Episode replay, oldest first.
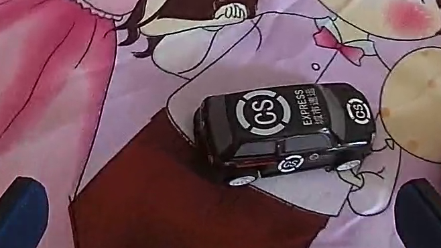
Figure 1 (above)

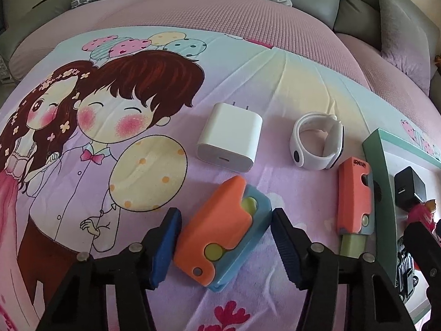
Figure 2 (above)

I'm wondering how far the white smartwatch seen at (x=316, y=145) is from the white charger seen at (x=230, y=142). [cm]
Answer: 9.5 centimeters
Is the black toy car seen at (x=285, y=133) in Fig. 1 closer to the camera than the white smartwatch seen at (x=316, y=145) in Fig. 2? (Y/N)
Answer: Y
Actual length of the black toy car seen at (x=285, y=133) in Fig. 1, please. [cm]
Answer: 7.2 centimeters
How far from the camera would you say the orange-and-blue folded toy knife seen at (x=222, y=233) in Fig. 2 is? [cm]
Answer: 10.1 centimeters
